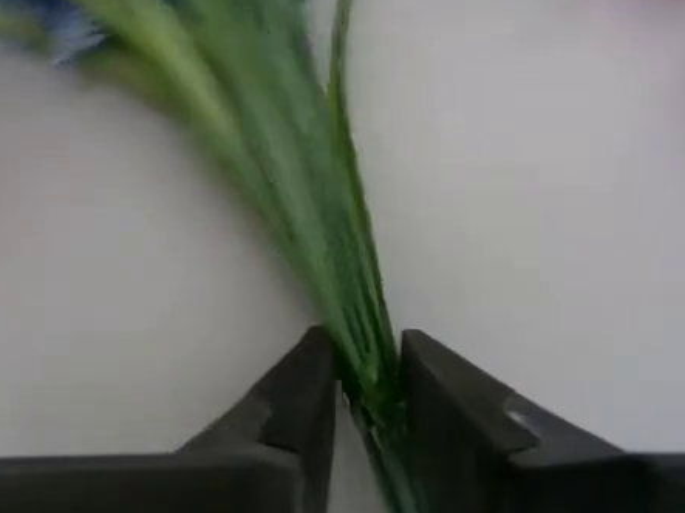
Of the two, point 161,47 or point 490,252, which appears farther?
point 490,252

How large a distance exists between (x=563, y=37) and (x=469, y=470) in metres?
0.127

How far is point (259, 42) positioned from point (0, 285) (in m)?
0.073

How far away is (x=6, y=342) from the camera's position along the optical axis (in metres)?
0.097

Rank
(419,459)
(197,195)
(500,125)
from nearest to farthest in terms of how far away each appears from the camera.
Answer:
1. (419,459)
2. (197,195)
3. (500,125)

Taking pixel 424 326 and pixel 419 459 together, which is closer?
pixel 419 459

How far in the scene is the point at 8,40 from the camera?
108 mm

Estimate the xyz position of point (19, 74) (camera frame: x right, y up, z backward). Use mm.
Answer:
(-71, 40, -108)

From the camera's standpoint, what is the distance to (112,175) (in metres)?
0.106

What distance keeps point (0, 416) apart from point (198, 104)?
0.073m

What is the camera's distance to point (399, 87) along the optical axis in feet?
0.424

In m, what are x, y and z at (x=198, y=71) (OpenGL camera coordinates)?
(-0.029, 0.038, -0.101)

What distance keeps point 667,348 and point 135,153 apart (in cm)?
13.7

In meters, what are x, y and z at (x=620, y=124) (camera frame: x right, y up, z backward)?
(0.077, 0.036, -0.141)

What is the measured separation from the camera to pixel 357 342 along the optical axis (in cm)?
9.7

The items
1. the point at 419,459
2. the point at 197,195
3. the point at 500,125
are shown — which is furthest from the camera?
the point at 500,125

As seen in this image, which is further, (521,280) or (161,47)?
(521,280)

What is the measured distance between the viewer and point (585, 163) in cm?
13.6

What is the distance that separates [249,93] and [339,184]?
26 mm

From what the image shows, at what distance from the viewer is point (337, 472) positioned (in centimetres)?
9.8

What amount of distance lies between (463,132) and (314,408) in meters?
0.087

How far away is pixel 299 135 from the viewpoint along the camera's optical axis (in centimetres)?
10.5

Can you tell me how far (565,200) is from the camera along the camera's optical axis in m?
0.132
